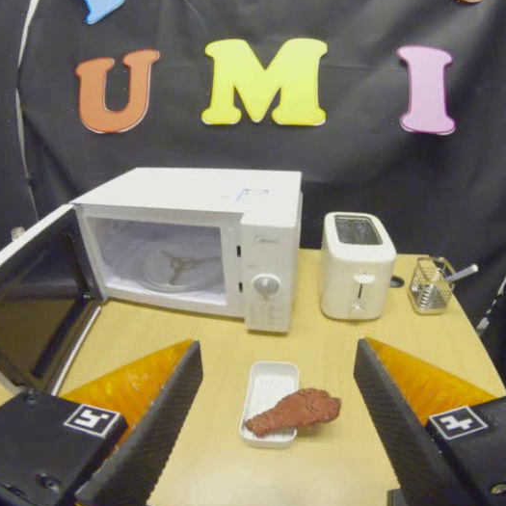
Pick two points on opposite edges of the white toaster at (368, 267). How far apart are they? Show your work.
Actual span: about 12.8 cm
Opposite edges: (321, 265), (394, 269)
Span in pixels = sqrt((394 - 321)^2 + (269 - 265)^2) = 73 px
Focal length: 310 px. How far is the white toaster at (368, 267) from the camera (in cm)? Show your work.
Depth = focal length * actual span / span in pixels = 310 * 12.8 / 73 = 54.4 cm
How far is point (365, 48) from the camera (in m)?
0.711
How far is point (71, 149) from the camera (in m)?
0.889
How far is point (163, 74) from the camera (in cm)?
78.5
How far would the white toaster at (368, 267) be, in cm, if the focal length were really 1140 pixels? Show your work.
Depth = focal length * actual span / span in pixels = 1140 * 12.8 / 73 = 199.9 cm
